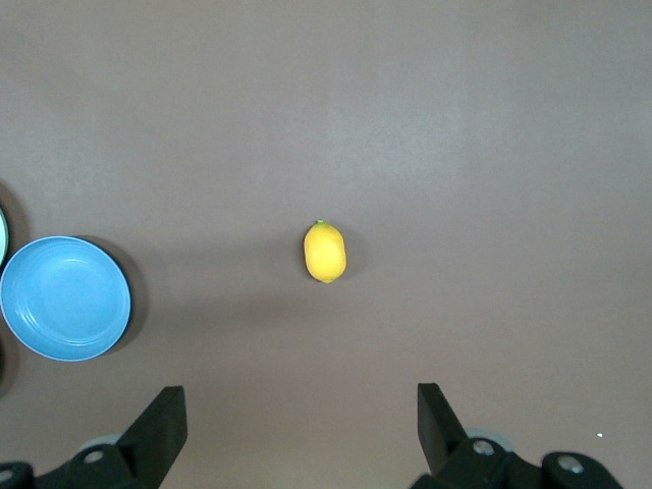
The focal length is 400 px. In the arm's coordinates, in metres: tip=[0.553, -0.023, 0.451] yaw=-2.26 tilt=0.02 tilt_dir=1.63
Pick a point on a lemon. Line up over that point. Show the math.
Lemon: at (324, 252)
Where the gripper would land: (322, 251)
Gap right in the image ≈ 0.002 m
Gap up in the image ≈ -0.001 m
Image right, in the arm's axes = (cos(yaw), sin(yaw)) = (cos(-2.26), sin(-2.26)) = (-0.636, -0.772)
Image up, in the arm's axes = (-sin(yaw), cos(yaw)) = (0.772, -0.636)
Move = gap right × image right + gap up × image up = 0.002 × (-0.636, -0.772) + (-0.001) × (0.772, -0.636) = (-0.002, -0.001) m
Goal = tip + move = (0.553, -0.023) + (-0.002, -0.001) = (0.551, -0.024) m
Distance to move = √((-0.002)² + (-0.001)²) = 0.002 m
Lined up already (within 0.02 m)? 0.002 < 0.02, so yes
